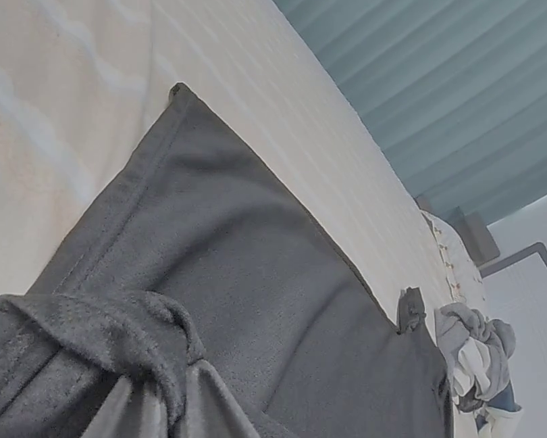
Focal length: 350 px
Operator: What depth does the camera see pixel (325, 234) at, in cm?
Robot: 34.0 cm
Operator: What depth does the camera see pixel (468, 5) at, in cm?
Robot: 132.6 cm
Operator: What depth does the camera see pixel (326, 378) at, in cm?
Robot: 23.5 cm
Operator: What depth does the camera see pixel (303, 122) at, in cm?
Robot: 51.2 cm
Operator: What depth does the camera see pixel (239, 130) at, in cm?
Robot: 30.8 cm
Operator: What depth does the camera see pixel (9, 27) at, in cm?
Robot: 12.7 cm
